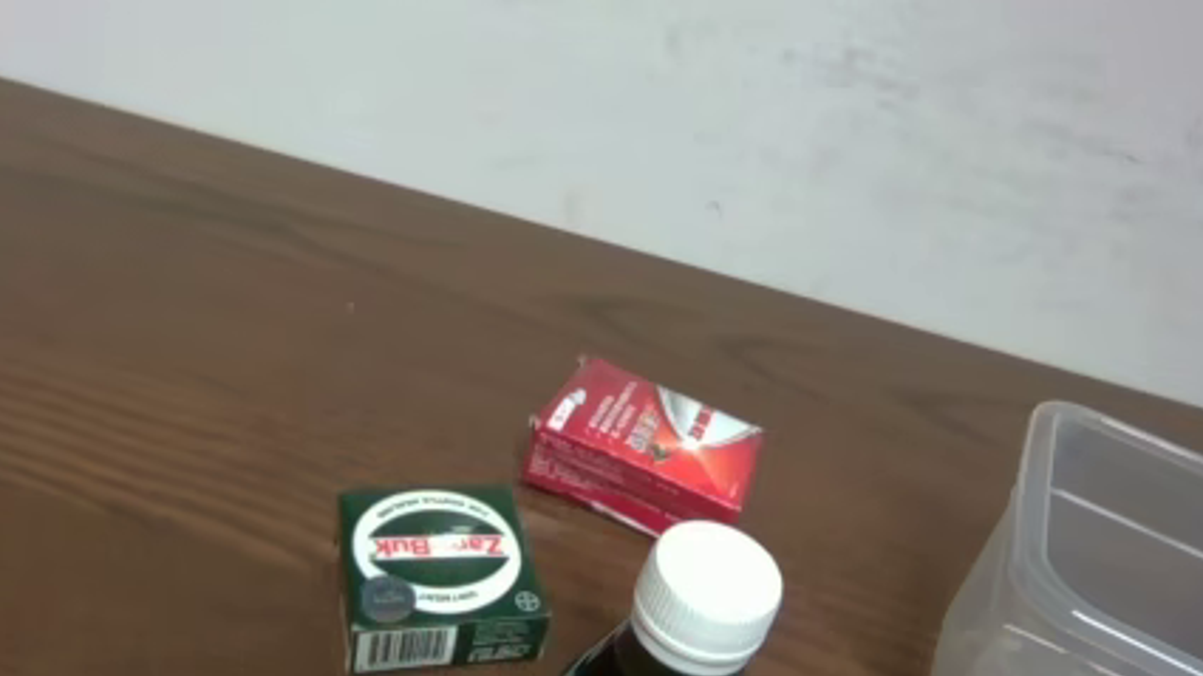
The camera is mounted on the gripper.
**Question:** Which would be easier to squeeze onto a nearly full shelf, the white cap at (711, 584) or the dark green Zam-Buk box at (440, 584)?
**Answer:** the white cap

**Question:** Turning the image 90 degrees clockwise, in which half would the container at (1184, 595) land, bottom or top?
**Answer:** bottom

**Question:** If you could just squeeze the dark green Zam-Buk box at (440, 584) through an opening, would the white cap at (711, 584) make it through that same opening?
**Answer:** yes

